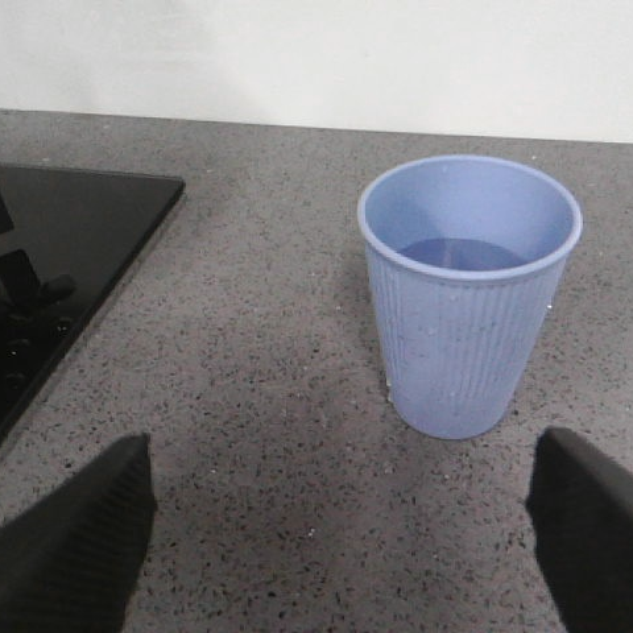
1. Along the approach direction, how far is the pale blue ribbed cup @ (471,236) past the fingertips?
17.9 centimeters
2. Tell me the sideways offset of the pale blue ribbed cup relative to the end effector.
5.6 centimeters right
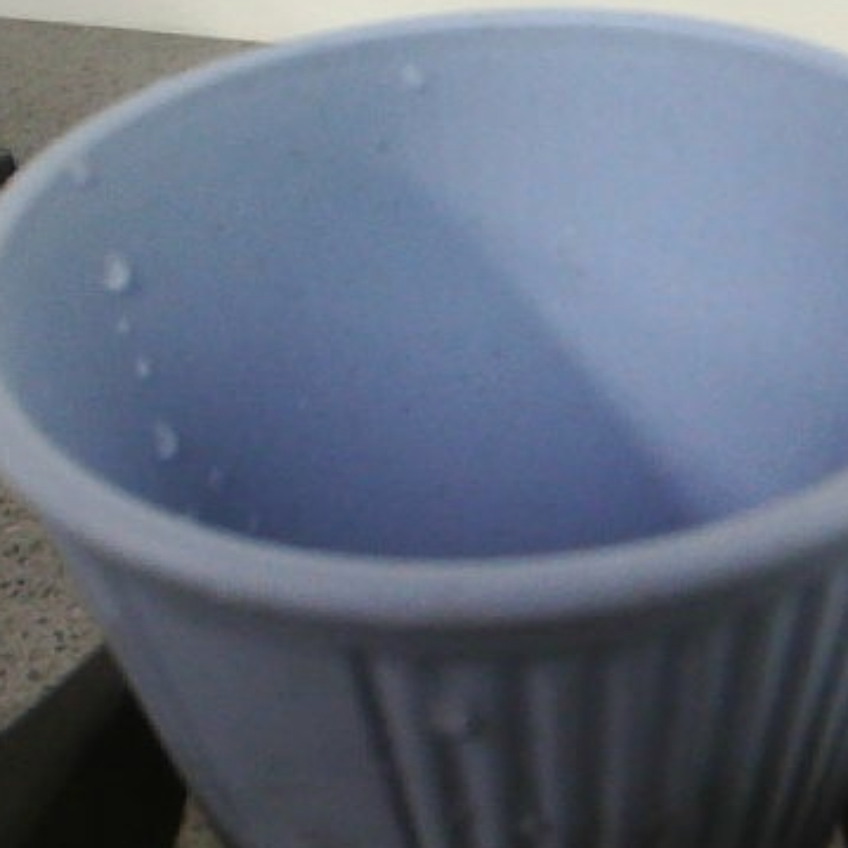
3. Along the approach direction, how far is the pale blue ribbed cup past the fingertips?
2.6 centimeters
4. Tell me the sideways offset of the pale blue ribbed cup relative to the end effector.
0.4 centimeters left
